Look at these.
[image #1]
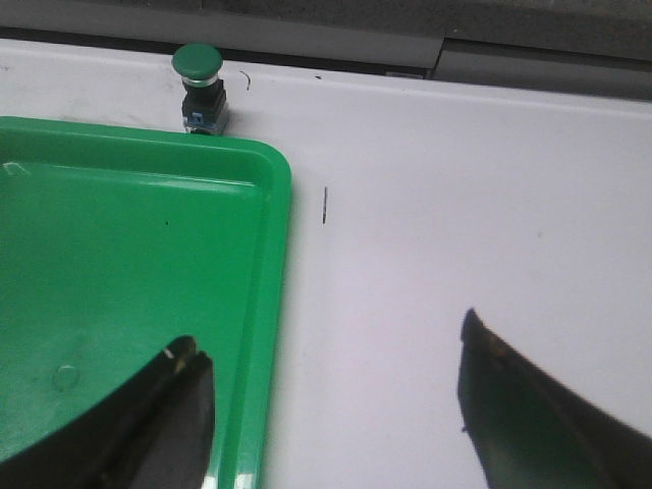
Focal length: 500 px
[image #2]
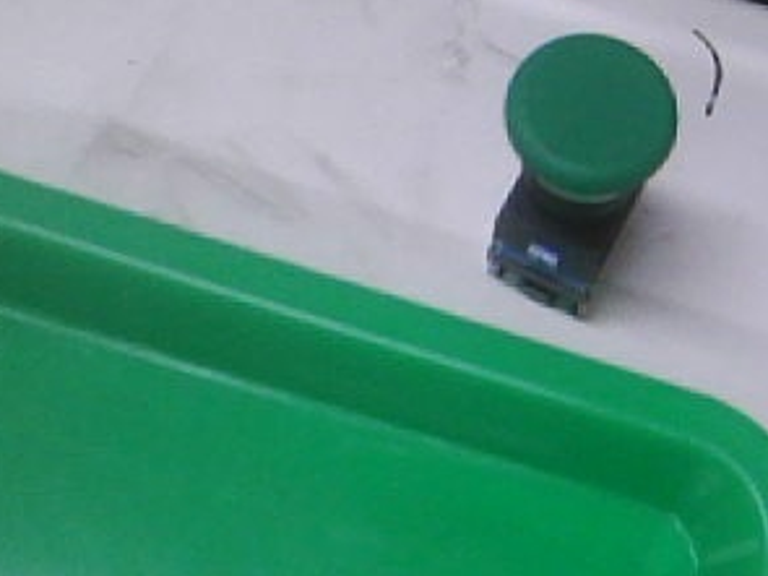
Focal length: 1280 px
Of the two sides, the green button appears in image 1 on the left.
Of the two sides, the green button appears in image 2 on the right.
